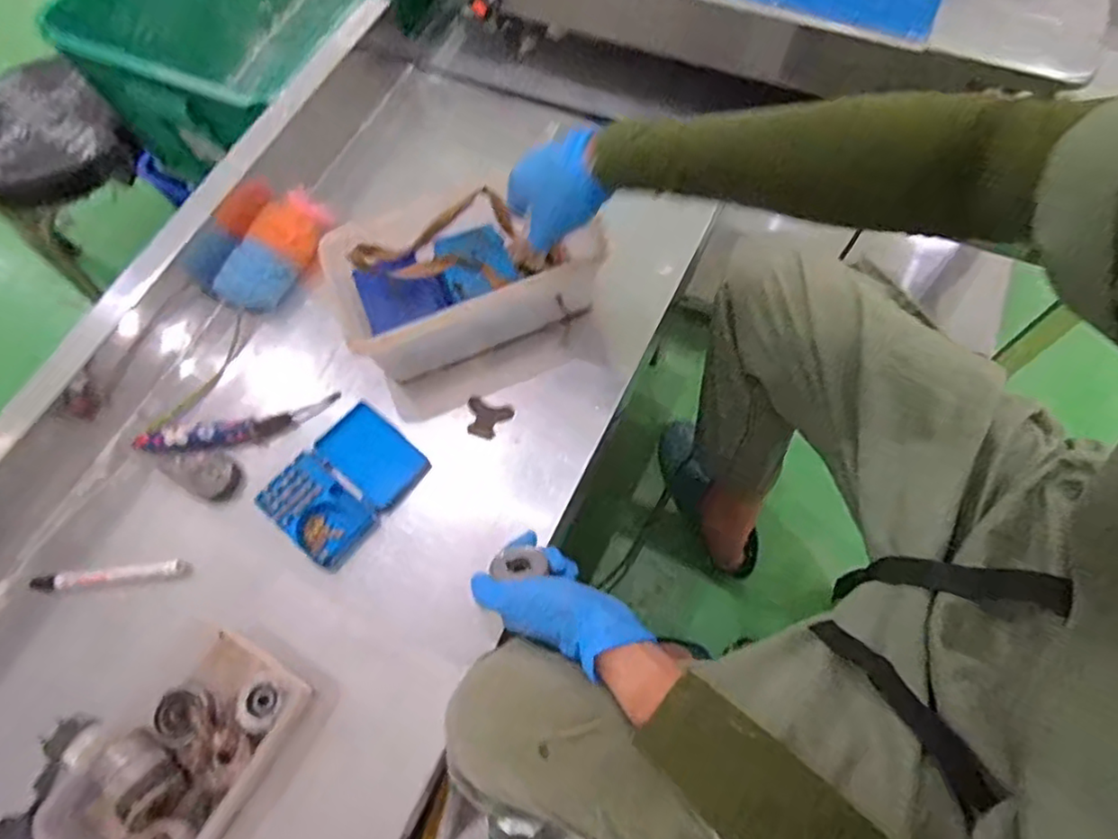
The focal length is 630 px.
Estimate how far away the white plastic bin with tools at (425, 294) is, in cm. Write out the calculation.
Opposite edges: (338, 316), (604, 225)
Real size ≈ 29.6 cm
Size in pixels = √((604 − 338)² + (316 − 225)²) = 281 px
Distance from the camera = focal length × real size / size in pixels = 630 × 29.6 / 281 = 66.4 cm
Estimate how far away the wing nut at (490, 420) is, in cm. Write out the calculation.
Opposite edges: (470, 411), (514, 411)
Real size ≈ 4.7 cm
Size in pixels = 514 − 470 = 44 px
Distance from the camera = focal length × real size / size in pixels = 630 × 4.7 / 44 = 67.3 cm
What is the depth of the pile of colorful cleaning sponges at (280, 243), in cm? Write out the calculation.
Opposite edges: (311, 197), (235, 308)
Real size ≈ 15.4 cm
Size in pixels = √((311 − 235)² + (308 − 197)²) = 135 px
Distance from the camera = focal length × real size / size in pixels = 630 × 15.4 / 135 = 71.9 cm
